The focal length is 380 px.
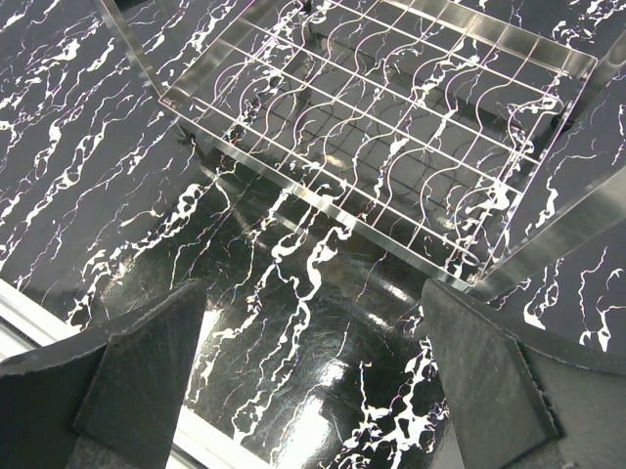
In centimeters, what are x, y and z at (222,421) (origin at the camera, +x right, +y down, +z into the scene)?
(-8.9, 17.3, 36.0)

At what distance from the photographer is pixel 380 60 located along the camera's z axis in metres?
0.498

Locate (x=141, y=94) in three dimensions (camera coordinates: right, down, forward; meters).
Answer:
(-0.234, -0.193, 0.506)

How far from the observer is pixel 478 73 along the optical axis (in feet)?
1.573

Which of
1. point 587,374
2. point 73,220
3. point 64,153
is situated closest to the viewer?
point 587,374

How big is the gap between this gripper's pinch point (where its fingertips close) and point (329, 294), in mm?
250

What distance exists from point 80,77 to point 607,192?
24.13 inches

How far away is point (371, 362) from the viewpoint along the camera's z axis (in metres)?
0.370

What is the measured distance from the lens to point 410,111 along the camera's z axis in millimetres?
467

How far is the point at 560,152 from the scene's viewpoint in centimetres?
43.3

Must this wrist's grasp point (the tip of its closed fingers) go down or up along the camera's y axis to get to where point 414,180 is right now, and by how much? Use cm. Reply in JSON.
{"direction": "up", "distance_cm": 8.6}

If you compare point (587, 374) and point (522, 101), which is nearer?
point (587, 374)

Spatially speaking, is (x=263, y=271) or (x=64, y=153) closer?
(x=263, y=271)

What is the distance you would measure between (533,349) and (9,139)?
0.630 m

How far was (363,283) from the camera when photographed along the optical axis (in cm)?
39.7

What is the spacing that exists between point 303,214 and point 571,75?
1.219 feet

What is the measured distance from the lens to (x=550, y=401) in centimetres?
6.8

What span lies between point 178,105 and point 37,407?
41.8 cm

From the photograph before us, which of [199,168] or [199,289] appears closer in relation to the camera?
[199,289]

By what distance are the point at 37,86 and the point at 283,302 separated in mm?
465

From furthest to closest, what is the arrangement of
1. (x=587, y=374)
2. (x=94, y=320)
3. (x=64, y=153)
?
(x=64, y=153) > (x=94, y=320) > (x=587, y=374)

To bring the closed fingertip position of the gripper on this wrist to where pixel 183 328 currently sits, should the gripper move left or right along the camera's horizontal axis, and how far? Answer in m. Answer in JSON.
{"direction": "left", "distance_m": 0.042}

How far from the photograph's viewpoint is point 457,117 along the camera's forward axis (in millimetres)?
459

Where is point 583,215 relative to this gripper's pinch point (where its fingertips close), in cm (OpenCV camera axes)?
(13.1, -3.1, 3.4)

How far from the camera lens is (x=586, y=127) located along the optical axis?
17.44 inches

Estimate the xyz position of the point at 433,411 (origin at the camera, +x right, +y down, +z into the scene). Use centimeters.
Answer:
(10.8, 16.0, 35.1)

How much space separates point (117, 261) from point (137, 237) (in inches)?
1.30
